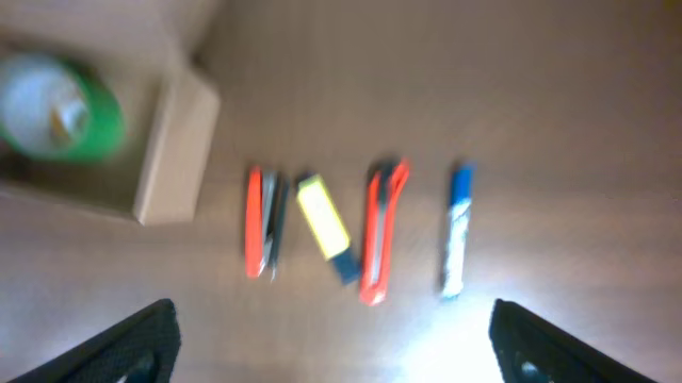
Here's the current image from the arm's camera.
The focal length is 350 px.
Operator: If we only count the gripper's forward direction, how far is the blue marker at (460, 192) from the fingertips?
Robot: 0.26 m ahead.
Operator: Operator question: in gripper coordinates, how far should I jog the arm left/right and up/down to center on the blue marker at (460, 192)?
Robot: Shift 0.13 m to the right and 0.08 m down.
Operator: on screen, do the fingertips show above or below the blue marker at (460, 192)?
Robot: In the image, the fingertips are below the blue marker at (460, 192).
